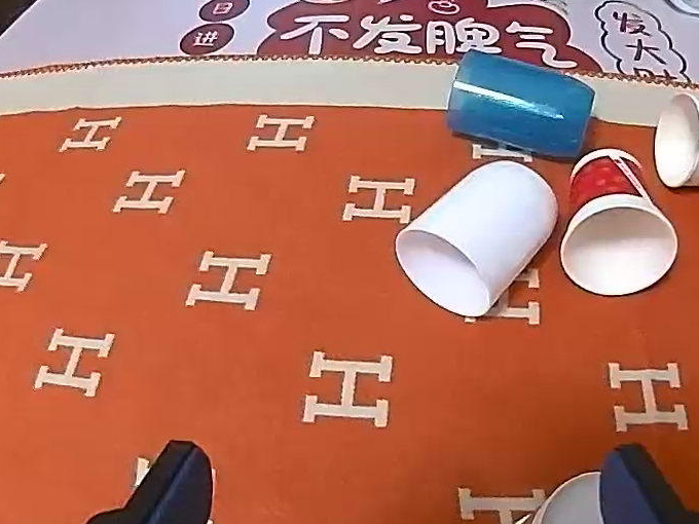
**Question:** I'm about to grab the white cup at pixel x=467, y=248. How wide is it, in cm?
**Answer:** 6.5

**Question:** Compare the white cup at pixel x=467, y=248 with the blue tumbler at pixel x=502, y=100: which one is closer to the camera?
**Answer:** white cup

